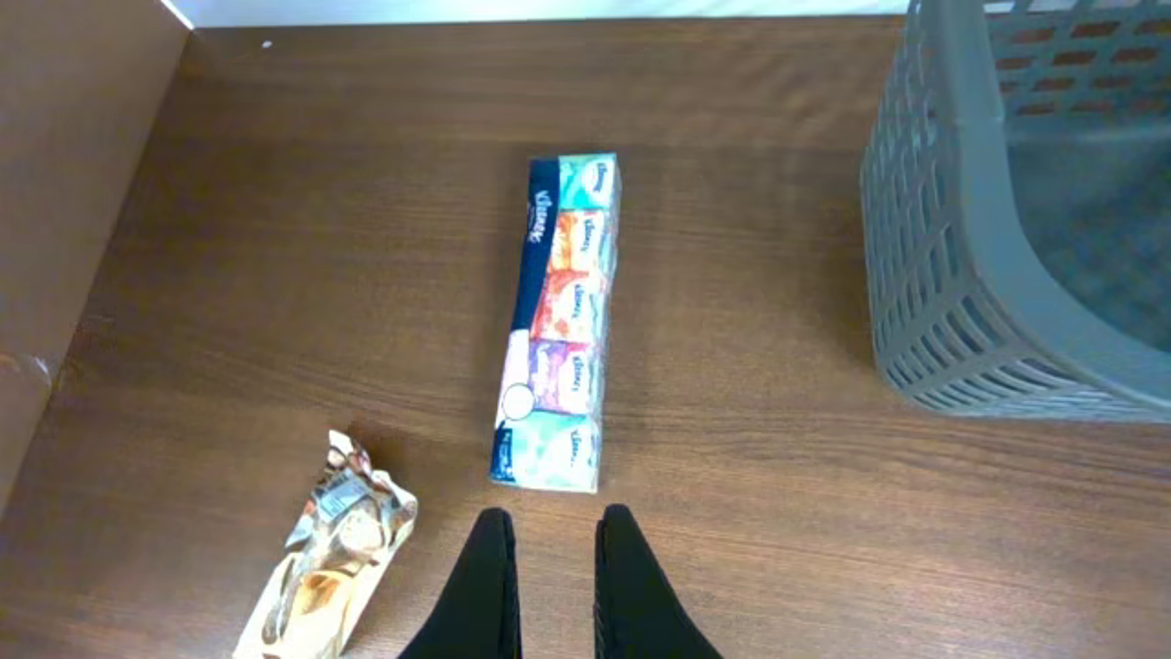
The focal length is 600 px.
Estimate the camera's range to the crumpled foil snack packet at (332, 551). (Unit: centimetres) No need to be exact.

About 44 cm

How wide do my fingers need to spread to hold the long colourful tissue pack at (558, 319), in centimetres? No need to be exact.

About 7 cm

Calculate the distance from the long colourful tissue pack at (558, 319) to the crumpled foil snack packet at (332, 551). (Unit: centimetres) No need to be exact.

About 24 cm

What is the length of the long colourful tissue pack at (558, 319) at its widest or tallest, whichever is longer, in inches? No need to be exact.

About 10 in

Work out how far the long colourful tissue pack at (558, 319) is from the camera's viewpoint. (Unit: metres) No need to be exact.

About 0.45 m

